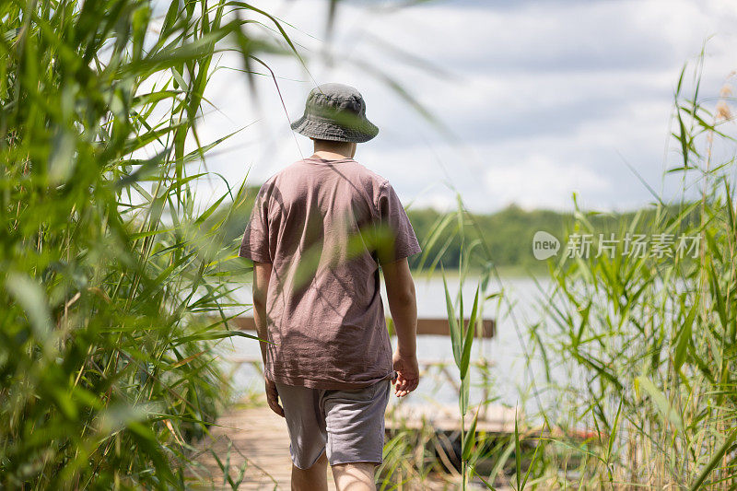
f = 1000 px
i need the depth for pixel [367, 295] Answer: 352 cm
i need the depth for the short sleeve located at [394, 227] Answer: 349 cm
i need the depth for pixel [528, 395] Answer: 448 cm
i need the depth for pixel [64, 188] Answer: 229 cm
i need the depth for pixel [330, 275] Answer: 352 cm
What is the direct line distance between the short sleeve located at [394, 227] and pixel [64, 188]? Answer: 144 cm
